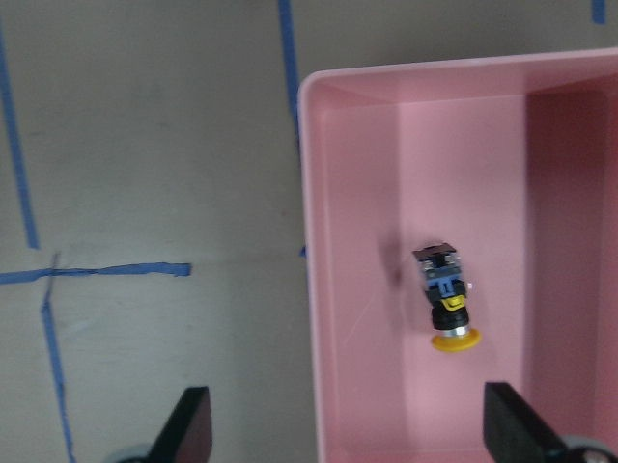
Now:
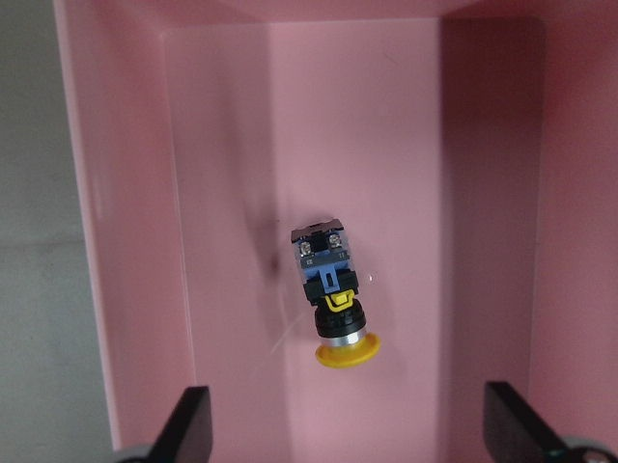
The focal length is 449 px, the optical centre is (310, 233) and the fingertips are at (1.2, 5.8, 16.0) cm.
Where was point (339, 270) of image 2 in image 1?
[453, 280]
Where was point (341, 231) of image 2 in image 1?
[454, 253]
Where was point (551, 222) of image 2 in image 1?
[613, 247]
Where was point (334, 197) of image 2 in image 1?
[444, 227]
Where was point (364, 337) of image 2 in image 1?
[469, 330]
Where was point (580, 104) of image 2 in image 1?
out of view
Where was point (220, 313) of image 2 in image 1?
[356, 312]
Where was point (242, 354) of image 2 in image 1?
[371, 343]
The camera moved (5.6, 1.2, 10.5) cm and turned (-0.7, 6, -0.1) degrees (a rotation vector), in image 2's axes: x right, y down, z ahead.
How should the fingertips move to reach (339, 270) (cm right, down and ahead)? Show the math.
Match in image 1: (453, 280)
Lens distortion: small
Corrected for the turn = (453, 280) rotated by (0.7, -6, 0.1) degrees = (402, 273)
Shift in x = 402 - 339 = 63 px
Pixels from centre = 402 - 310 = 92 px
Depth = (focal length * move right - pixels from centre * move ahead) / shift = (449 * 5.6 - 92 * 10.5) / 63 = (2514.4 - 966) / 63 = 1548.4 / 63 = 24.6 cm
Right of the camera = (x - centre x) * depth / focal length = (339 - 310) * 24.6 / 449 = 1.6 cm
Down from the camera = (y - centre y) * depth / focal length = (270 - 233) * 24.6 / 449 = 2.0 cm
From the fingertips = (right, down, depth) - fingertips = (1.6, 2.0, 24.6) - (1.2, 5.8, 16.0) = (0.4, -3.8, 8.6) cm
Is that point where the fingertips would close? no
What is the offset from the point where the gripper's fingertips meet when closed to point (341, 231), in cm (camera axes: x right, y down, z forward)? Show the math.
Match in image 1: (454, 253)
Lens distortion: small
Corrected for the turn = (454, 253) rotated by (0.7, -6, 0.1) degrees = (404, 247)
Shift in x = 404 - 341 = 63 px
Pixels from centre = 404 - 310 = 94 px
Depth = (focal length * move right - pixels from centre * move ahead) / shift = (449 * 5.6 - 94 * 10.5) / 63 = (2514.4 - 987) / 63 = 1527.4 / 63 = 24.2 cm
Right of the camera = (x - centre x) * depth / focal length = (341 - 310) * 24.2 / 449 = 1.7 cm
Down from the camera = (y - centre y) * depth / focal length = (231 - 233) * 24.2 / 449 = -0.1 cm
From the fingertips = (right, down, depth) - fingertips = (1.7, -0.1, 24.2) - (1.2, 5.8, 16.0) = (0.5, -5.9, 8.2) cm
Is that point where the fingertips would close? no
